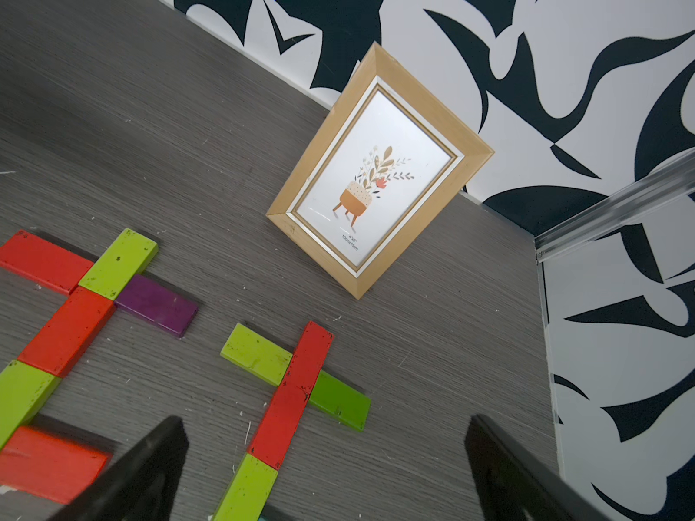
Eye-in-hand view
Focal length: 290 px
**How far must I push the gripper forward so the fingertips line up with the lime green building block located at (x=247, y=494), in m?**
Along the tool axis, the lime green building block located at (x=247, y=494) sits beyond the tool tip by 0.062 metres.

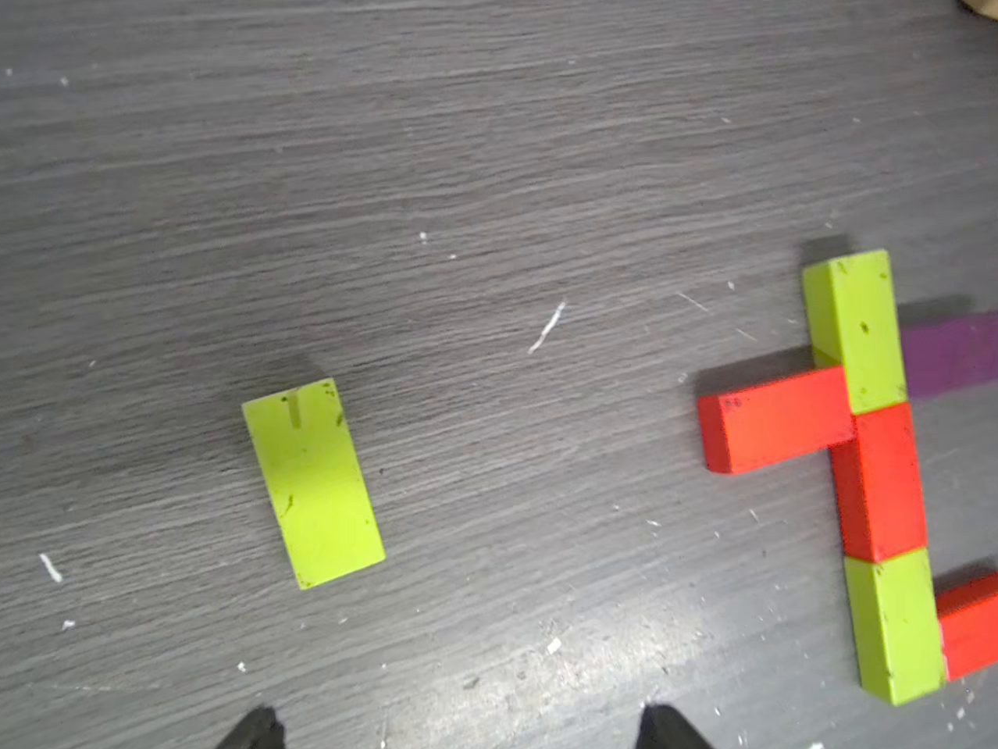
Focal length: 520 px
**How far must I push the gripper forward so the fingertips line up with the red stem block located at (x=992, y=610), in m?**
Along the tool axis, the red stem block located at (x=992, y=610) sits beyond the tool tip by 0.114 metres.

